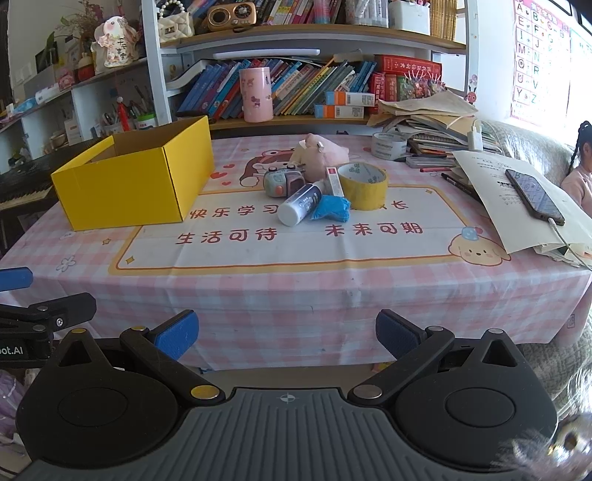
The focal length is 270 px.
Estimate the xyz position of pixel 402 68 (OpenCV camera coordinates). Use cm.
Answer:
(36.4, -55.4, 68.0)

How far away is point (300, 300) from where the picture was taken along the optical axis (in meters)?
0.28

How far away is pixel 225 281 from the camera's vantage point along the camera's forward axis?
28.8cm

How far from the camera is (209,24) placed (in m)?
0.56

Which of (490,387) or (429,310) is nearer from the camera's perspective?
(490,387)

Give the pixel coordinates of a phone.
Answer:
(534,198)

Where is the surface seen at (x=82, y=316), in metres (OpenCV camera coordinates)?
(-0.127, 0.044, 0.135)

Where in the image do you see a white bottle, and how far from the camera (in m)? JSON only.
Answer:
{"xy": [298, 205], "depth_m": 0.348}

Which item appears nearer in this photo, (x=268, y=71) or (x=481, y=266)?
(x=481, y=266)

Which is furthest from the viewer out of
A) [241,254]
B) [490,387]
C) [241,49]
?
[241,49]

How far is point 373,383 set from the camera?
5.9 cm

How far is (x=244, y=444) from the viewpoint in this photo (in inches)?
1.62

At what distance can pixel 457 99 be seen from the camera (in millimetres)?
574

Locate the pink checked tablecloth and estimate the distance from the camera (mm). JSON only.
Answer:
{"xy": [296, 296], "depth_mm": 279}

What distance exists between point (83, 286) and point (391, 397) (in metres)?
0.39

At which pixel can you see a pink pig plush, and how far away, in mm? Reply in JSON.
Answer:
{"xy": [322, 155], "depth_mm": 417}

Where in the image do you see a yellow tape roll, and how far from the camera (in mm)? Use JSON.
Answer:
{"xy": [364, 185], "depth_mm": 371}

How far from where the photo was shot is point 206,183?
49.4cm

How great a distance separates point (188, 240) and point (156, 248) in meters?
0.04

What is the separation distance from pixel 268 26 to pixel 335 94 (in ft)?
0.91

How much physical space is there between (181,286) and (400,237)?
0.27 metres

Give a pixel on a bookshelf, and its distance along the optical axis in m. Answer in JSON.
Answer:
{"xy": [296, 41], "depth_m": 0.700}

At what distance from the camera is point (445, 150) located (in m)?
0.55
